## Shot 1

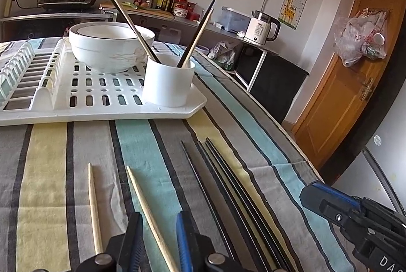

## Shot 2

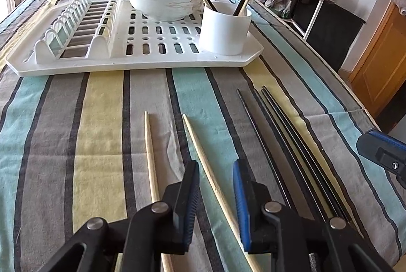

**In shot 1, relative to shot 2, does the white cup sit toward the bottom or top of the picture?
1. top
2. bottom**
2

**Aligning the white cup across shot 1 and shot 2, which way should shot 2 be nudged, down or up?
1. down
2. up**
1

